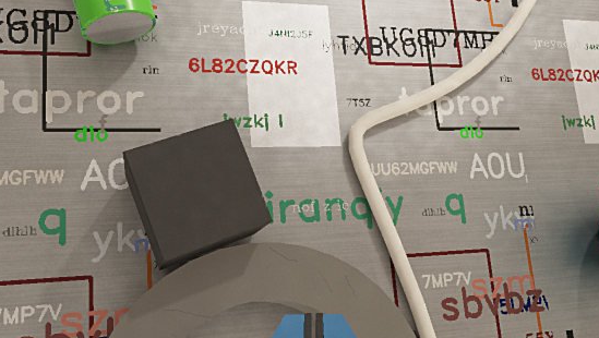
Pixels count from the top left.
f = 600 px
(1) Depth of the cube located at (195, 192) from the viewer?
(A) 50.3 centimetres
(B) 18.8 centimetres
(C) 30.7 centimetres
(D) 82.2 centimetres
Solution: (B)
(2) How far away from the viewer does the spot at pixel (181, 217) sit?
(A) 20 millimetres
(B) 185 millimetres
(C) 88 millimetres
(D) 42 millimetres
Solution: (B)
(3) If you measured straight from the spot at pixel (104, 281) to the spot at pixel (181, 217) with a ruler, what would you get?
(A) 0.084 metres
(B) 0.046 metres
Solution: (B)
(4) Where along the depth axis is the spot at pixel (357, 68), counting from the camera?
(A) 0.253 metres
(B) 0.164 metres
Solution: (A)
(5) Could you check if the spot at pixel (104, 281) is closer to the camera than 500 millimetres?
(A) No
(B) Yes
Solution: (B)
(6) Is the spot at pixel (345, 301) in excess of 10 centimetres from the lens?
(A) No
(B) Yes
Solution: (B)
